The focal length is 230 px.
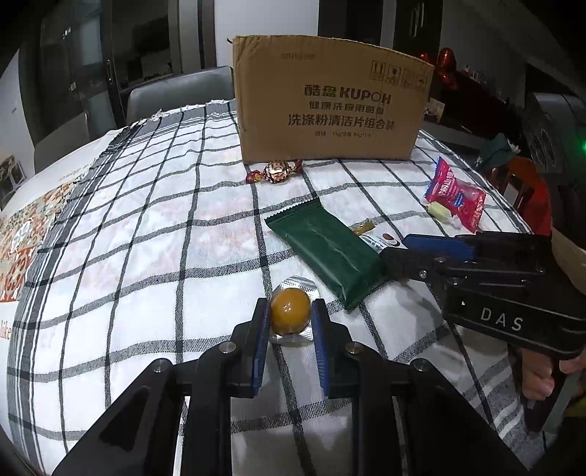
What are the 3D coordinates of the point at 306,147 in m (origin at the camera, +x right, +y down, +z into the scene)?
(0.018, -0.117, 0.240)

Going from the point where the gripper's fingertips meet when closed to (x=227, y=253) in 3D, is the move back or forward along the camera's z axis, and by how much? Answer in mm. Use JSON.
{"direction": "forward", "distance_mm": 32}

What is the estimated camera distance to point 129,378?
0.314 feet

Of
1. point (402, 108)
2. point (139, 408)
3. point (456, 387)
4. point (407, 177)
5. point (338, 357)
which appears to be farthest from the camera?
point (407, 177)

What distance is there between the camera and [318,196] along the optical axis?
0.687 feet

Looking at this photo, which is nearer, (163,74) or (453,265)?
(453,265)

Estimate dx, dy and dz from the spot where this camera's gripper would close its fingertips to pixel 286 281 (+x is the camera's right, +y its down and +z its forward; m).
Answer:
(-0.002, -0.015, 0.011)

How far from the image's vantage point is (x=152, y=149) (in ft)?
1.00

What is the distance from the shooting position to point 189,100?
1.697ft

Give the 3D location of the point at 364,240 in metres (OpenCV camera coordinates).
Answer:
(0.056, -0.006, 0.163)

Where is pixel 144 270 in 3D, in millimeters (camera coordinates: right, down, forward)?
(-115, 16, 150)

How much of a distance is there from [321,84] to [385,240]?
16.5 cm

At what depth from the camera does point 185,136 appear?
33.0 centimetres

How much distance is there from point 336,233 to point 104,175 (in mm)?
372

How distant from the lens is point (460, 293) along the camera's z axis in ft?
0.24

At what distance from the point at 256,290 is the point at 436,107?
2.82 m

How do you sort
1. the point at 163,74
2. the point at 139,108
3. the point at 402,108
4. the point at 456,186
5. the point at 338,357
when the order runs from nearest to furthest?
1. the point at 338,357
2. the point at 456,186
3. the point at 402,108
4. the point at 139,108
5. the point at 163,74

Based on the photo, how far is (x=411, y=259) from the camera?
120 millimetres

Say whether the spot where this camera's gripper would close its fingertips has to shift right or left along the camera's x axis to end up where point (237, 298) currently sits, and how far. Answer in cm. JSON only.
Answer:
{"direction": "left", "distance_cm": 3.3}

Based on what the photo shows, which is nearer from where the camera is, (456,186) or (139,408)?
(139,408)

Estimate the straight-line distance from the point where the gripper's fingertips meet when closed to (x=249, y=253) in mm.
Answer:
53

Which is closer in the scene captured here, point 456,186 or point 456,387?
point 456,387

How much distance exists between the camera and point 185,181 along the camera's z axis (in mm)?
228

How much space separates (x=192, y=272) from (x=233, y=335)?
83 mm

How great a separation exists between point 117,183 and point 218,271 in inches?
9.30

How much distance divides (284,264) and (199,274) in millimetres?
61

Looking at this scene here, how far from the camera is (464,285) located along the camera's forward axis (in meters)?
0.07
